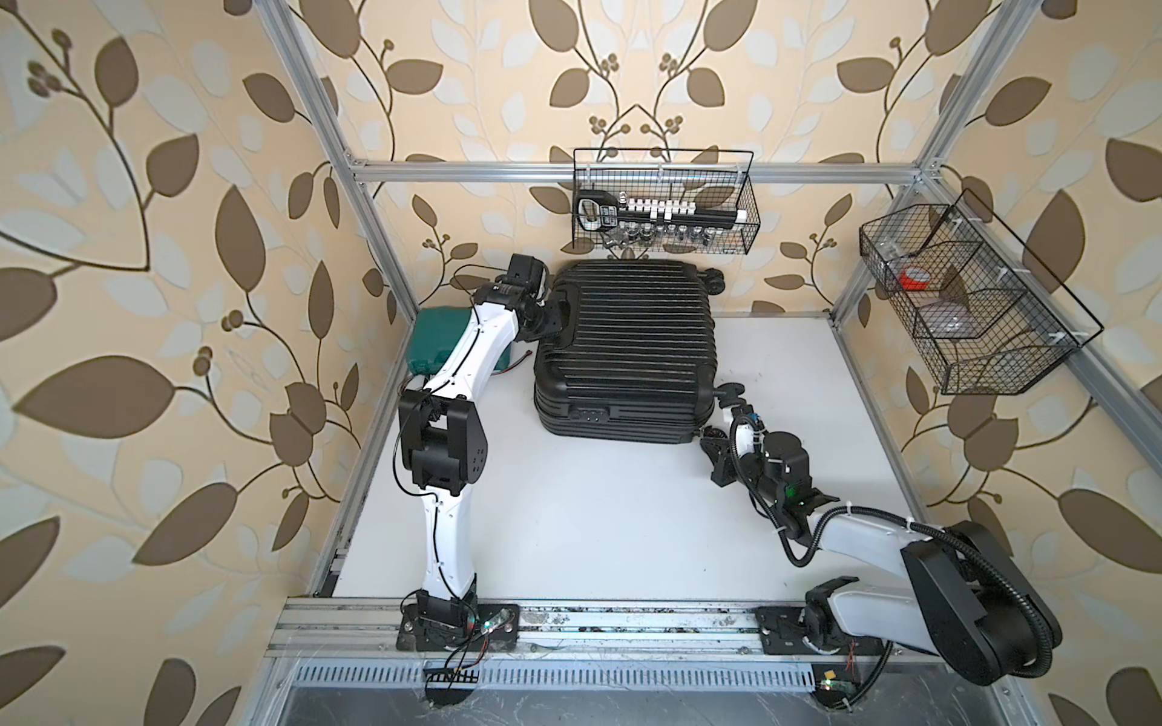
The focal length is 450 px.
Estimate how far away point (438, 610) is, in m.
0.65
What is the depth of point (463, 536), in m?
0.62
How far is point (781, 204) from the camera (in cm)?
102.6
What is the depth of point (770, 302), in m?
1.25
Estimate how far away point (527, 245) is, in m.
1.10
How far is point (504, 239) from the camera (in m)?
1.09
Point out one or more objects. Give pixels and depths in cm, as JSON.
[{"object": "black handled scissors", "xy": [593, 215], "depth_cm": 88.2}, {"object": "red lid in basket", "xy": [916, 278], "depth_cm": 82.6}, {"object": "socket set rail", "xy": [667, 215], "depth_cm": 82.8}]
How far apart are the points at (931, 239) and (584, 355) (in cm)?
72.3
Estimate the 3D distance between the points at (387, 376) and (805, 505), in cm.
101.6
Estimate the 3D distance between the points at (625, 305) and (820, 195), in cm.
50.4
